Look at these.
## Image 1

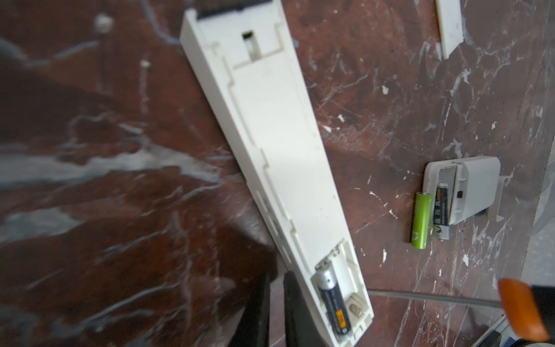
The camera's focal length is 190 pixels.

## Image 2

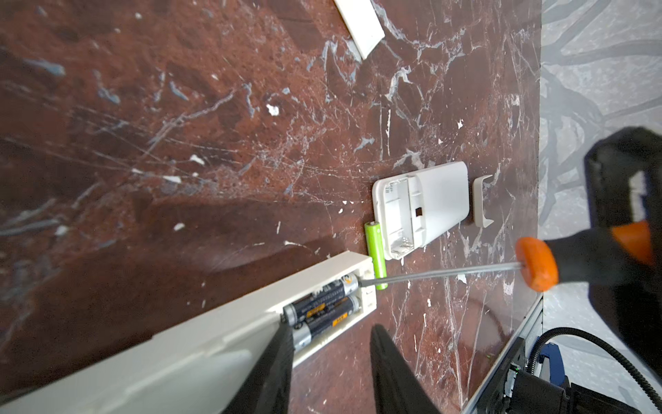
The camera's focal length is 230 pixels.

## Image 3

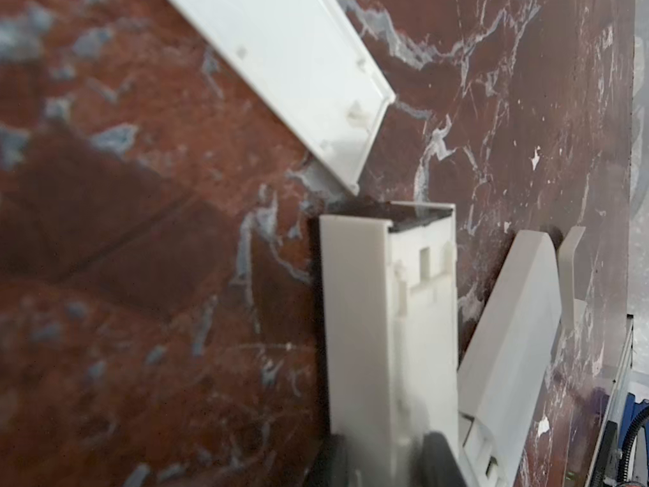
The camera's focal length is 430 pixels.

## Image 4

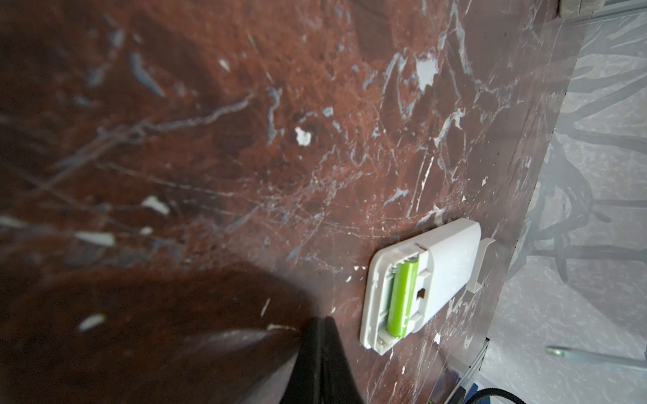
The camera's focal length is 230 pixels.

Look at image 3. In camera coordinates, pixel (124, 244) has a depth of 69mm.
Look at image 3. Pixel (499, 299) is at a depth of 172mm.
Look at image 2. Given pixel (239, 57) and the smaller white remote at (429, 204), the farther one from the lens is the smaller white remote at (429, 204).
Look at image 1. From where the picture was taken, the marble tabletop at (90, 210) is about 61mm away.
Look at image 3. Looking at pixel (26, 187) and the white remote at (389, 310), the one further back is the white remote at (389, 310).
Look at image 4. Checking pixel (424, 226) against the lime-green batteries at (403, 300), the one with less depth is the lime-green batteries at (403, 300).
